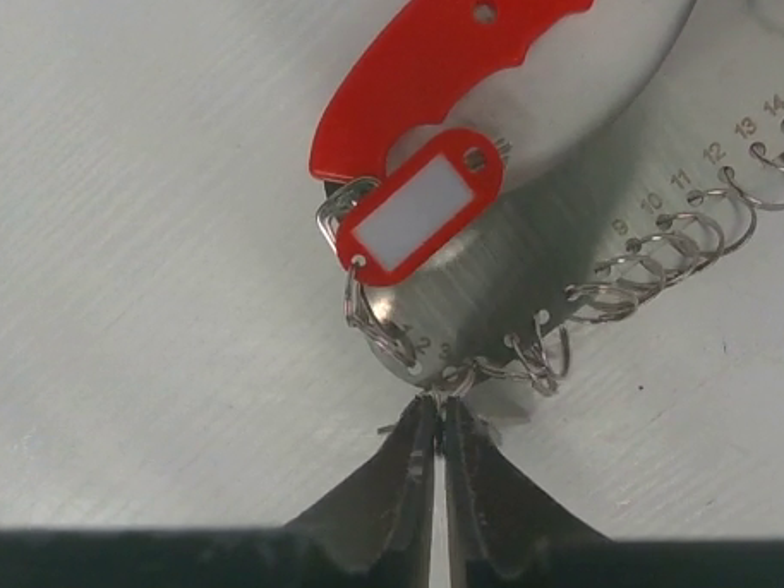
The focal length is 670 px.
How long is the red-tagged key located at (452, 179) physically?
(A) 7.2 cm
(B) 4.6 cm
B
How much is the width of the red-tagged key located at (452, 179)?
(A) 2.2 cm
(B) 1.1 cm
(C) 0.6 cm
A
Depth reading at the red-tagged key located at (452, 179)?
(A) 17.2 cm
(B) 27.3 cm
A
